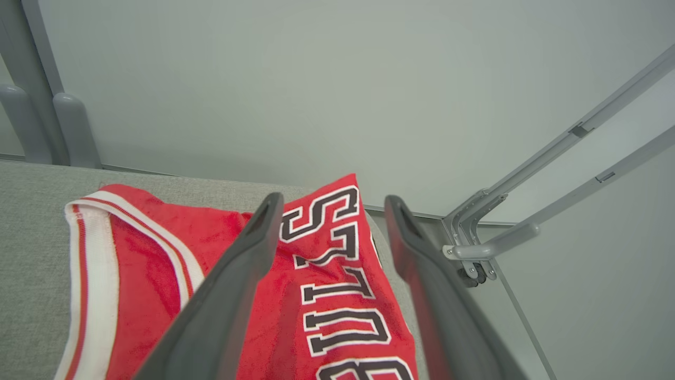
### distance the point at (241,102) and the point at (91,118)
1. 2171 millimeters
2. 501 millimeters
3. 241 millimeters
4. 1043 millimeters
3.

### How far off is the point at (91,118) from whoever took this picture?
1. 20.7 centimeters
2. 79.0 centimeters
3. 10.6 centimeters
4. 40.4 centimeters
4.

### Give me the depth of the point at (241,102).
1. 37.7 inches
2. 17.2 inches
2.

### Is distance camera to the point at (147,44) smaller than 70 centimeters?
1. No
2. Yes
2.

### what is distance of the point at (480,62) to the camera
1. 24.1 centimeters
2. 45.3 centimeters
2.

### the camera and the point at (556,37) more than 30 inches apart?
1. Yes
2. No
2.

